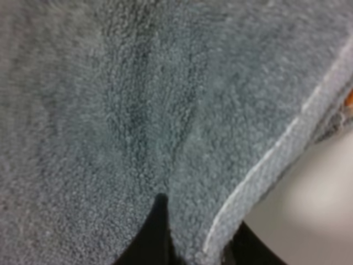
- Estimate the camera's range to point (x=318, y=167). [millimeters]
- 139 mm
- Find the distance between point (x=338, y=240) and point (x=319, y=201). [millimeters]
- 21 mm
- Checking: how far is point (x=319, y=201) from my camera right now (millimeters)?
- 142 mm
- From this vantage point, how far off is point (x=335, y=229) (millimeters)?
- 144 mm
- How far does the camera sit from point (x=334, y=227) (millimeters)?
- 144 mm
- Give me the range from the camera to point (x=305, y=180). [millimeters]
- 140 mm
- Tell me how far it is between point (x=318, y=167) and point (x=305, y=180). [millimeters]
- 7 mm
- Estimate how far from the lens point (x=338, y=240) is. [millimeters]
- 145 mm
